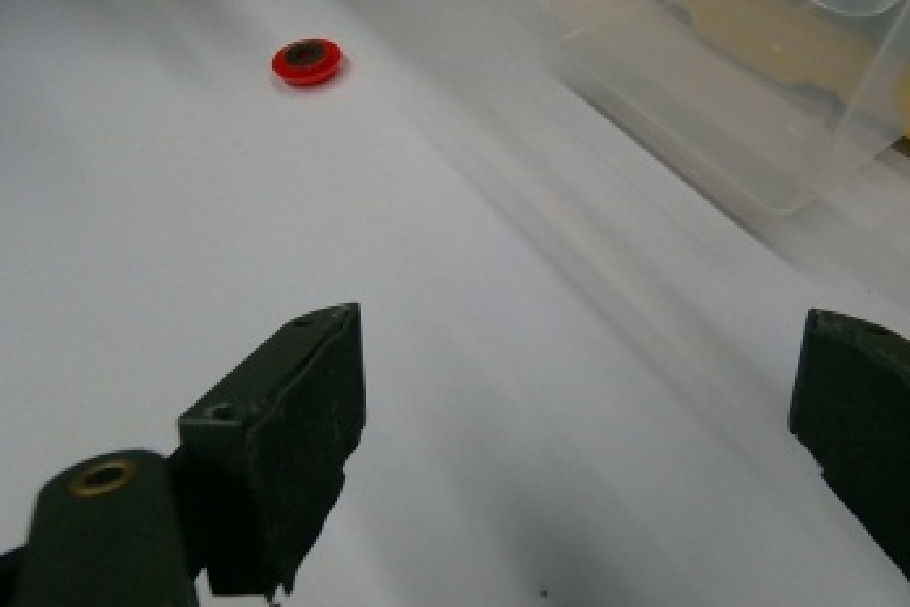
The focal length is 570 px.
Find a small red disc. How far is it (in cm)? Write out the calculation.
Position in the image: (309, 61)
Edges: (273, 62), (338, 62)
Span in pixels = 338 − 273 = 65 px
Physical span ≈ 2.8 cm
Distance from the camera = focal length × physical span / span in pixels = 570 × 2.8 / 65 = 24.6 cm
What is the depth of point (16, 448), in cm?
15.6
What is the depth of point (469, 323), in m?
0.17
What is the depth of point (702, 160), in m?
0.21
